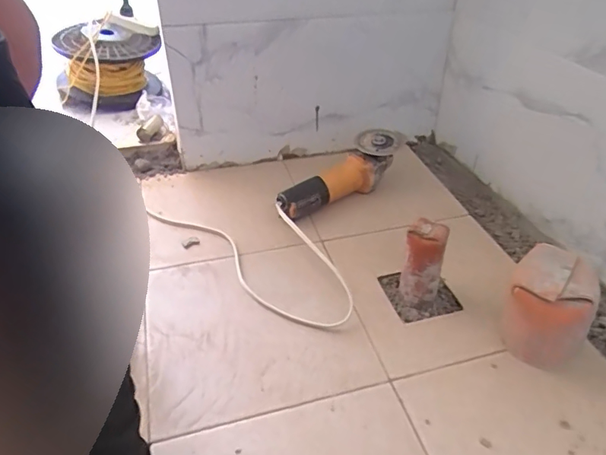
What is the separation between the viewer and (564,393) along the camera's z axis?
59.2 centimetres

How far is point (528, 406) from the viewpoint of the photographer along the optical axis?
582 mm

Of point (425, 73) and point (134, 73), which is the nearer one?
point (425, 73)

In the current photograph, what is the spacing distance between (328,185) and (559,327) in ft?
1.60

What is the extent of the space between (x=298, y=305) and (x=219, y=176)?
1.365 feet

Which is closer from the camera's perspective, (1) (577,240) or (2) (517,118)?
(1) (577,240)

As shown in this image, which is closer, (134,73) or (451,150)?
(451,150)

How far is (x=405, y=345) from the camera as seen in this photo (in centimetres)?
66.7

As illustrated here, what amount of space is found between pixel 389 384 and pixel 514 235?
0.45 m

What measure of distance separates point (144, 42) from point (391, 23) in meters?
0.59

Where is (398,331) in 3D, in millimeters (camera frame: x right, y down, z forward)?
(138, 150, 689)

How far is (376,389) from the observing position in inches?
24.01

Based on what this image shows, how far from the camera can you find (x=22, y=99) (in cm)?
31.6

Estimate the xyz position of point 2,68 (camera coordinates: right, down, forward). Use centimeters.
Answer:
(-18.5, -9.8, 30.6)

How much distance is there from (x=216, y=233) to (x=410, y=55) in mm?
537

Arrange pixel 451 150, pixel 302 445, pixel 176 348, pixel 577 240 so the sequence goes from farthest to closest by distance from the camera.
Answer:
pixel 451 150 → pixel 577 240 → pixel 176 348 → pixel 302 445

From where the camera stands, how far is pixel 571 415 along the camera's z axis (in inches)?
22.36

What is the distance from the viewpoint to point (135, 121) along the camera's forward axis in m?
1.12

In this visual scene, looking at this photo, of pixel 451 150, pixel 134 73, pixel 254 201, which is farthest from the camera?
pixel 134 73

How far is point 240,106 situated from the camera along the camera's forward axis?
0.96 m

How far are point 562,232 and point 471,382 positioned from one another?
35.0 cm

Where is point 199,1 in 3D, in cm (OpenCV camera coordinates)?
(-17.5, -38.4, 82.6)

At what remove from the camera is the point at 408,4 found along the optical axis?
882 mm
